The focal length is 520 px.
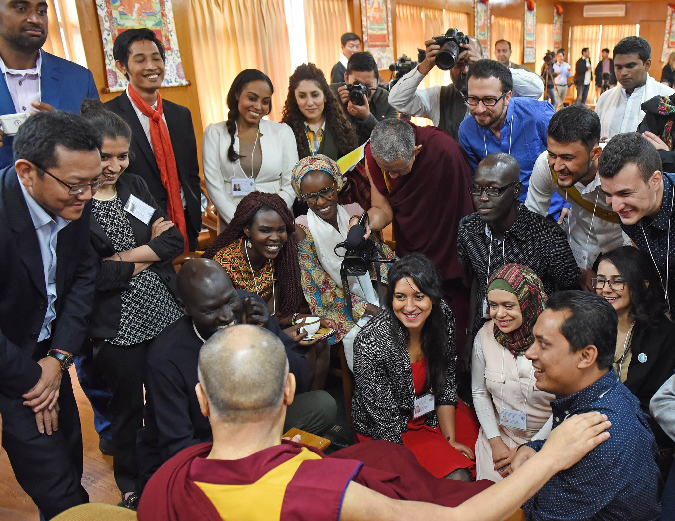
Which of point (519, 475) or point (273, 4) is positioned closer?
point (519, 475)

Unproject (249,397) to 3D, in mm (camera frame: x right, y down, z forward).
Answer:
(-194, 304, 1154)

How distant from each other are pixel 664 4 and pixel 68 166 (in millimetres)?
19875

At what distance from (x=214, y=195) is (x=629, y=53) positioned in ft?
10.1

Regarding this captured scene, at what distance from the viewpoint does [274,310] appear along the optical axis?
261cm

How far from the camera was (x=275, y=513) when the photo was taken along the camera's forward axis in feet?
3.42

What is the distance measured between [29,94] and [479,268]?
2247 millimetres

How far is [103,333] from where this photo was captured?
215 centimetres

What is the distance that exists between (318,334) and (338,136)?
1453mm

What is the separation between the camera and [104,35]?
170 inches

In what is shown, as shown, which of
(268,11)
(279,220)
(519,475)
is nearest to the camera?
(519,475)

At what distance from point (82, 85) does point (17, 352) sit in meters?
1.45

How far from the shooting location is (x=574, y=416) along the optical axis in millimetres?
1433

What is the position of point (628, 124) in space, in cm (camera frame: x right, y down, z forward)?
(213, -100, 382)

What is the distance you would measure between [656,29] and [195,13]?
16.7m

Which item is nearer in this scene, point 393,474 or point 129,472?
point 393,474

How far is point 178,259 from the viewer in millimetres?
2848

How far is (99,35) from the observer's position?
14.2 feet

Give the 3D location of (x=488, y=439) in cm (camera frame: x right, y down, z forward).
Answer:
(63, 74, 215)

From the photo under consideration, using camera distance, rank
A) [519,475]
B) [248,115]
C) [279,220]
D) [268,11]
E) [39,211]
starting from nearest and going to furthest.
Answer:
[519,475]
[39,211]
[279,220]
[248,115]
[268,11]

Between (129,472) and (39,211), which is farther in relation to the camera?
(129,472)

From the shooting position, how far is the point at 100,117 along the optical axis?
6.91ft

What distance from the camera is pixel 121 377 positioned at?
2242mm
